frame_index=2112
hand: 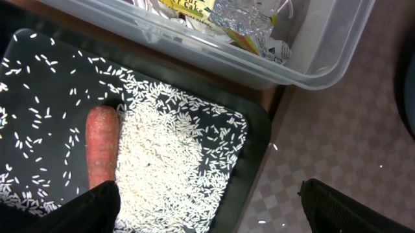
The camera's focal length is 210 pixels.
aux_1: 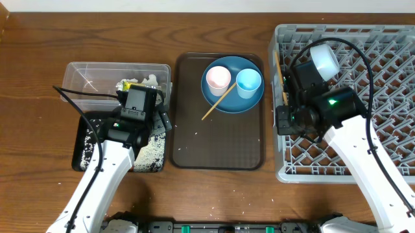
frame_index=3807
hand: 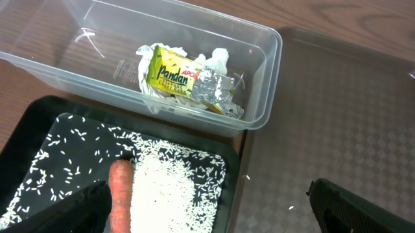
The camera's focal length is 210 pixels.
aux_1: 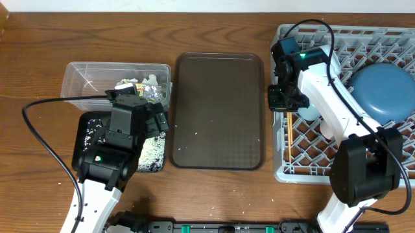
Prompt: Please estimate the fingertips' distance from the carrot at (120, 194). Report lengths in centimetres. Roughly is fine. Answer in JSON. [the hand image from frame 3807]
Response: {"value_cm": 19}

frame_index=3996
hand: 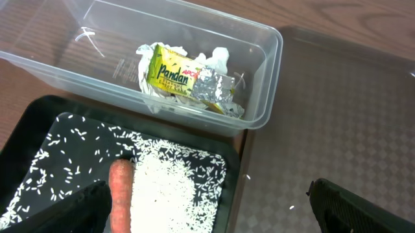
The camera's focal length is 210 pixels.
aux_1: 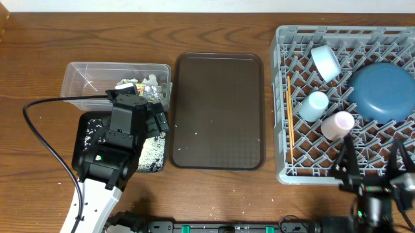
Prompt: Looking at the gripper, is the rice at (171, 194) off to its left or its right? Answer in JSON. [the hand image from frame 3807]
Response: {"value": "left"}

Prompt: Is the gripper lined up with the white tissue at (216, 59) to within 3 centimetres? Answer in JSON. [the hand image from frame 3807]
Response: {"value": true}

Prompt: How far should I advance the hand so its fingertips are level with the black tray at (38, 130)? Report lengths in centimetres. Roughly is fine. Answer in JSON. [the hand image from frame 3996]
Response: {"value_cm": 16}

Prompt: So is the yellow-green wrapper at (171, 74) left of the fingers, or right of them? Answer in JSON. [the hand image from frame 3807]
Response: {"value": "left"}

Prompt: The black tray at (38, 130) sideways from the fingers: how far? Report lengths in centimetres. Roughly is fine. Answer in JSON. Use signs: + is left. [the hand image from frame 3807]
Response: {"left_cm": 22}

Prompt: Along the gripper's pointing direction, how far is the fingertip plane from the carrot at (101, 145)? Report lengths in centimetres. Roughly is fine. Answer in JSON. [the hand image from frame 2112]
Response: {"value_cm": 8}

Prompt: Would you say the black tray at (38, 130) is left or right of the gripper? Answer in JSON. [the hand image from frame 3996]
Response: {"value": "left"}

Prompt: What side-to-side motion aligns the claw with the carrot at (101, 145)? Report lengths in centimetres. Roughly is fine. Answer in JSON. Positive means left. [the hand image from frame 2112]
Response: {"left_cm": 9}

